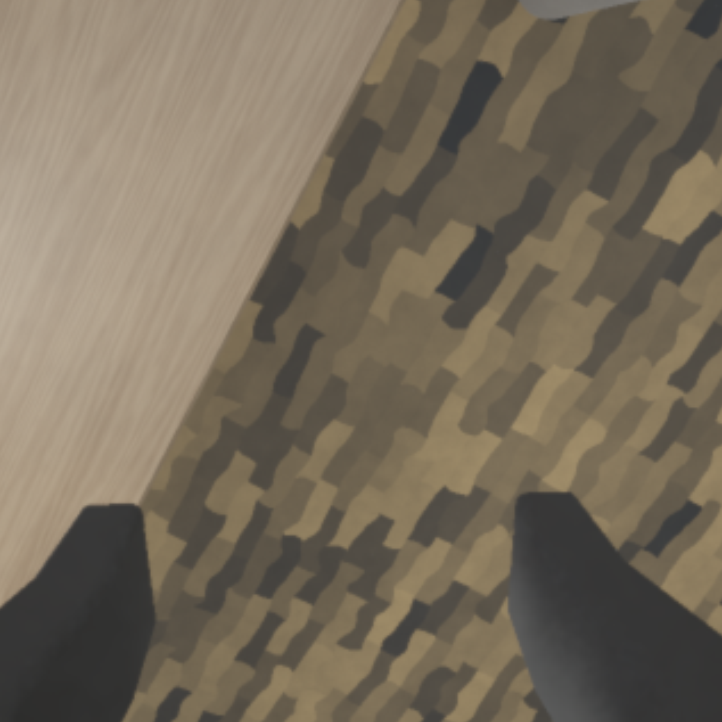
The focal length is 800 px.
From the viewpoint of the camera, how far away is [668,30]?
93.4 cm

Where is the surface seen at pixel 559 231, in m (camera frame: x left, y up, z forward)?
(-0.249, 0.164, 1.011)

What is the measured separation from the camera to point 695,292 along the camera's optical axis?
3.431ft

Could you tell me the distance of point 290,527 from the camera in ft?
3.761

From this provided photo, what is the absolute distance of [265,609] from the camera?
3.915 ft

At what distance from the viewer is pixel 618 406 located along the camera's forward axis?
1098 millimetres

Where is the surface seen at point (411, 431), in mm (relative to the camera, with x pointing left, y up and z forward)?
(-69, -97, 1100)

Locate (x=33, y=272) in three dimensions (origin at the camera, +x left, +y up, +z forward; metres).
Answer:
(0.149, 0.040, 0.356)

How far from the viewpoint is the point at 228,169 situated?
0.343 metres

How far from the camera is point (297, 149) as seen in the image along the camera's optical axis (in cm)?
34.1

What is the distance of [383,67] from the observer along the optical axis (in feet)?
3.071

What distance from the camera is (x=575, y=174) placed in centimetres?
98.8
